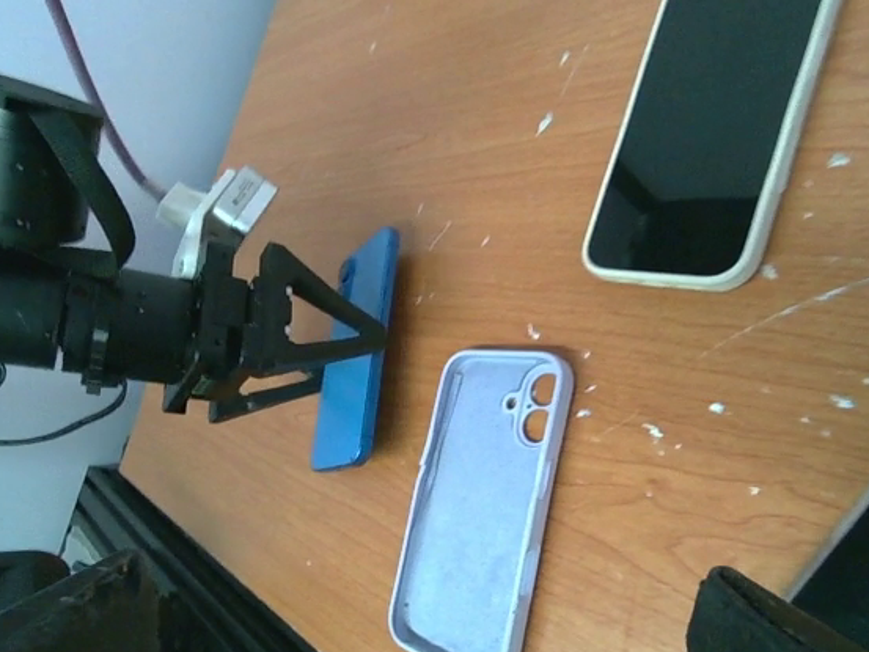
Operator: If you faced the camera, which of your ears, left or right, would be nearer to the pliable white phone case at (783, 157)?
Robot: left
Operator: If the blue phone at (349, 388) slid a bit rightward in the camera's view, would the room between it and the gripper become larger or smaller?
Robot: smaller
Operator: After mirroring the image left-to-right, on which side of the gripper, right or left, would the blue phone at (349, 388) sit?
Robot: right
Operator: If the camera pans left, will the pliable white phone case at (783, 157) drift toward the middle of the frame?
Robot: no
